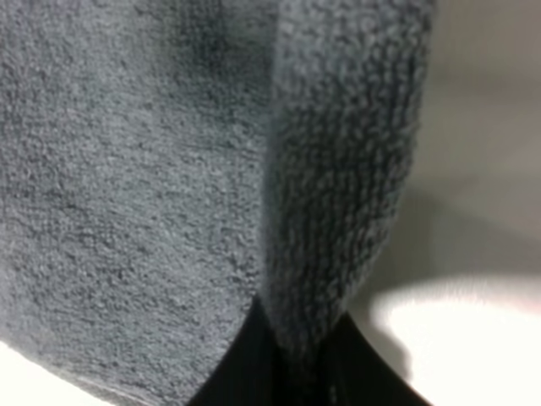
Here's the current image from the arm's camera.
depth at the spot at pixel (x=463, y=82)	10 cm.
the spot at pixel (x=443, y=391)/the spot at pixel (x=483, y=123) closer to camera	The spot at pixel (x=483, y=123).
the spot at pixel (x=242, y=304) ↔ the spot at pixel (x=463, y=82) distance	7 cm.
the spot at pixel (x=448, y=372) observed depth	12 cm.
viewer distance to the spot at pixel (x=242, y=304)	13 cm.
the spot at pixel (x=450, y=306) distance from viewpoint	12 cm.
